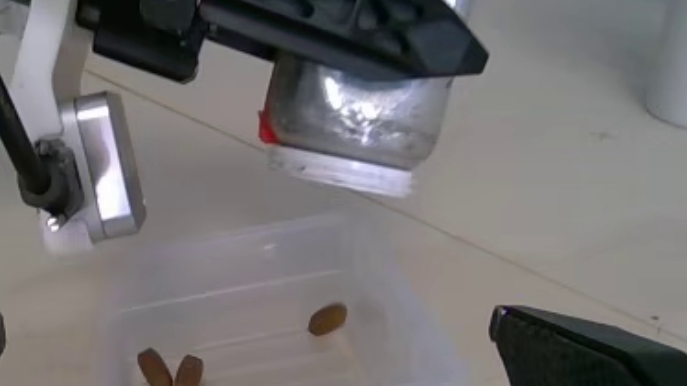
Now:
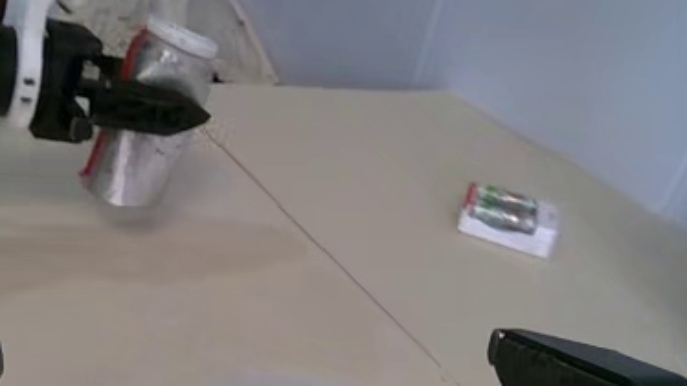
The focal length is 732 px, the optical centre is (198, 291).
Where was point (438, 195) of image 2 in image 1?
hidden
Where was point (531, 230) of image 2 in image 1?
hidden
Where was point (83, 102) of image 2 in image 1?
moved
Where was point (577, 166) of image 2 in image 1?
out of view
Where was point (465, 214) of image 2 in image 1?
hidden
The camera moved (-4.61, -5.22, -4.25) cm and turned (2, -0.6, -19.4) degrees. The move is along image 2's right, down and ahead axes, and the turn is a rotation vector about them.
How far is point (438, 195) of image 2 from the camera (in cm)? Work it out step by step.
In image 1: hidden, so can't triangulate
Estimated depth ~ 64.0 cm
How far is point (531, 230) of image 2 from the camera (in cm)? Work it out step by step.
In image 1: hidden, so can't triangulate
Estimated depth ~ 56.5 cm
